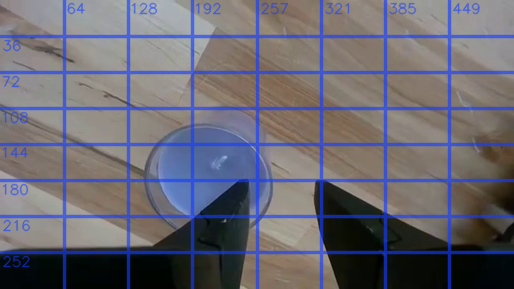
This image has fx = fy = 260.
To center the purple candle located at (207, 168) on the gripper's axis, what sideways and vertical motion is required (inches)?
Shift 1.4 inches to the left and 0.2 inches up.

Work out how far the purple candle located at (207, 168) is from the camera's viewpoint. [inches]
The purple candle located at (207, 168) sits about 4.7 inches away.

